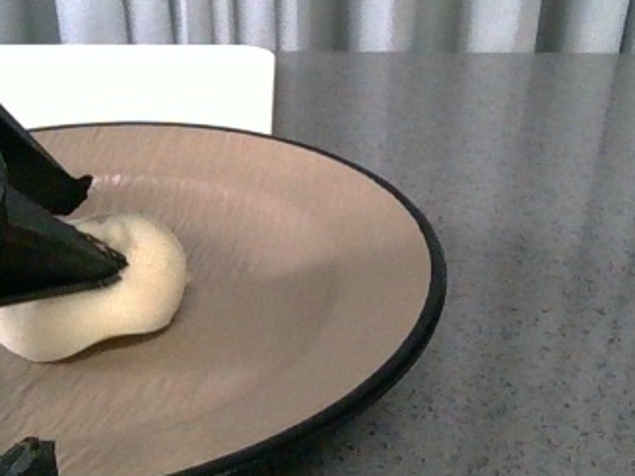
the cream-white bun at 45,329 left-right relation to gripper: left
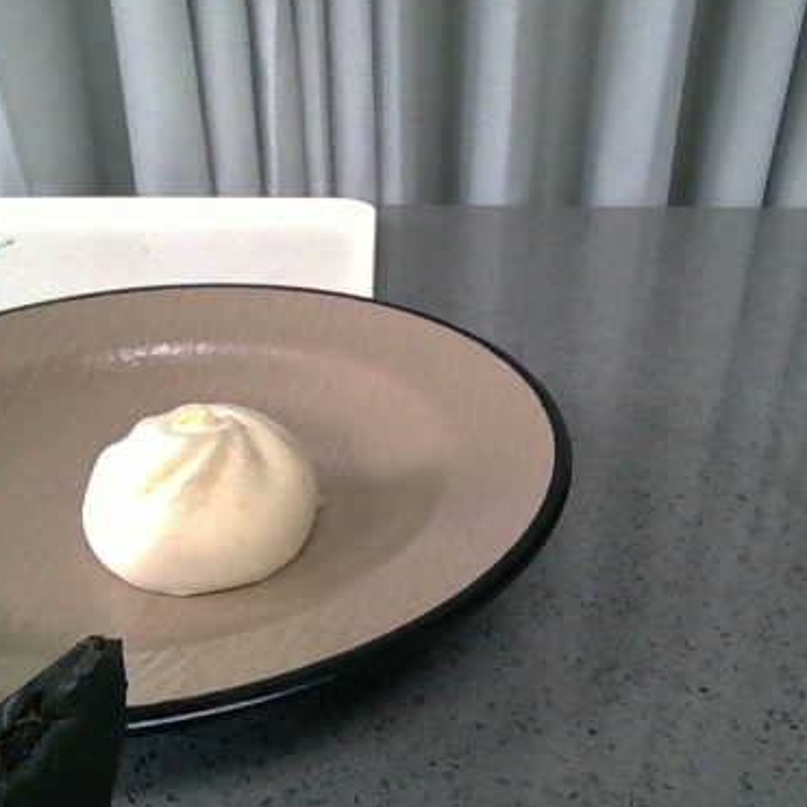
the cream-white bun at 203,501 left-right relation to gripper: left
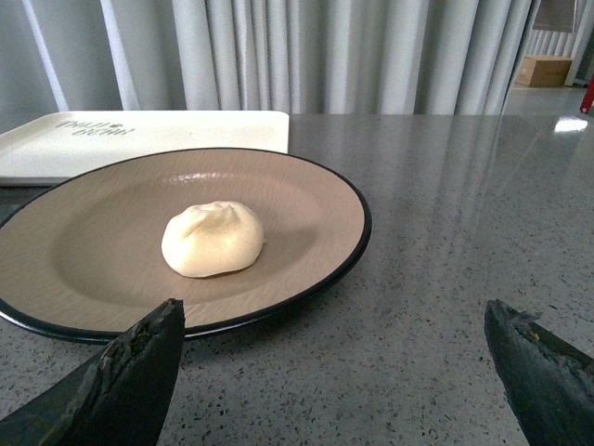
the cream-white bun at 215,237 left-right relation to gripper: left
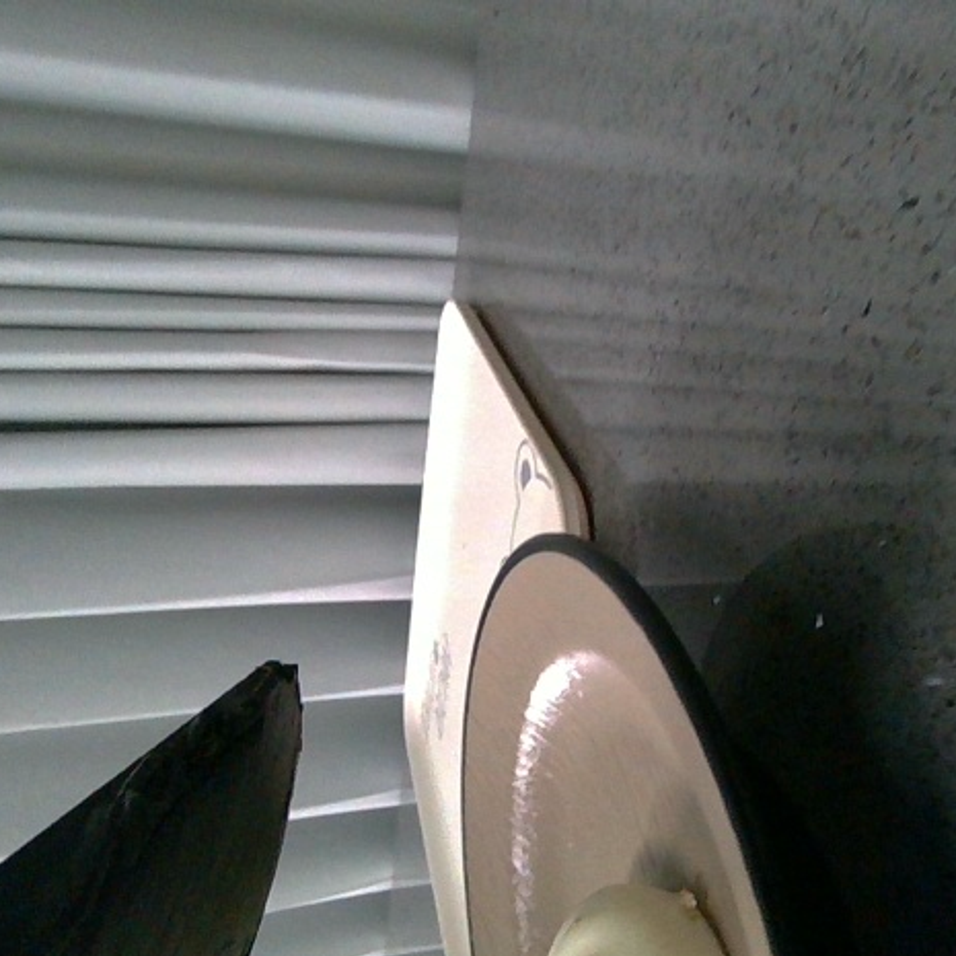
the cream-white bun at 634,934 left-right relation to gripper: right
